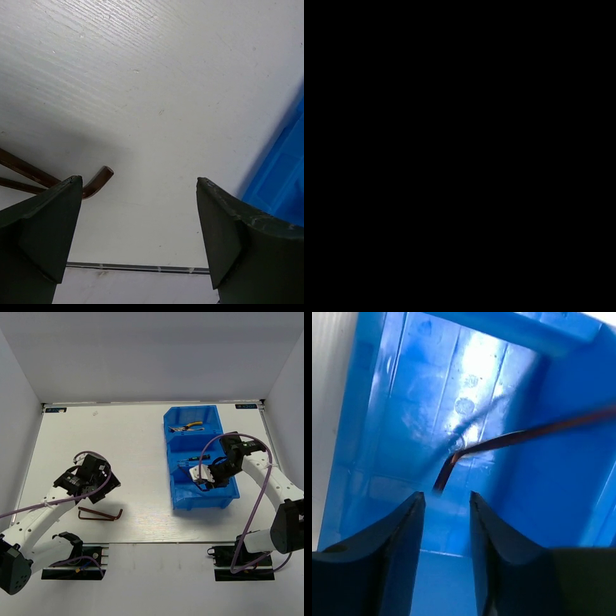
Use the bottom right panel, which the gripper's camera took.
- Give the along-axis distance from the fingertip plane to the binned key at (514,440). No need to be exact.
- about 10 centimetres
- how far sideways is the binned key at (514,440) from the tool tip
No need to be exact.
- 6 centimetres right
